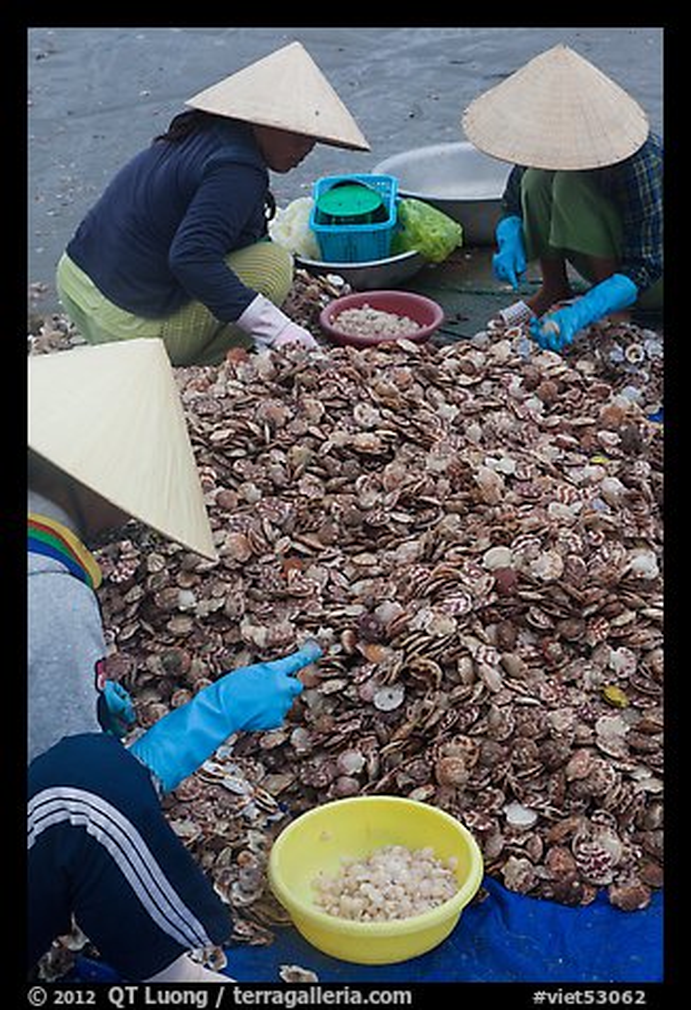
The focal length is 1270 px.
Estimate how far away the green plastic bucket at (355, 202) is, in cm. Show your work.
Edges: (316, 202), (384, 203)
True size ≈ 21.2 cm
Apparent size = √((384 − 316)² + (203 − 202)²) = 68 px
Distance from the camera = focal length × true size / apparent size = 1270 × 21.2 / 68 = 395.9 cm
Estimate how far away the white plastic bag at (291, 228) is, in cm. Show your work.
Edges: (303, 196), (303, 259)
True size ≈ 20.1 cm
Apparent size = 259 − 196 = 63 px
Distance from the camera = focal length × true size / apparent size = 1270 × 20.1 / 63 = 405.2 cm
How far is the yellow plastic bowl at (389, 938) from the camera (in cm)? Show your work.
Edges: (268, 874), (484, 874)
True size ≈ 34.4 cm
Apparent size = 484 − 268 = 216 px
Distance from the camera = focal length × true size / apparent size = 1270 × 34.4 / 216 = 202.3 cm
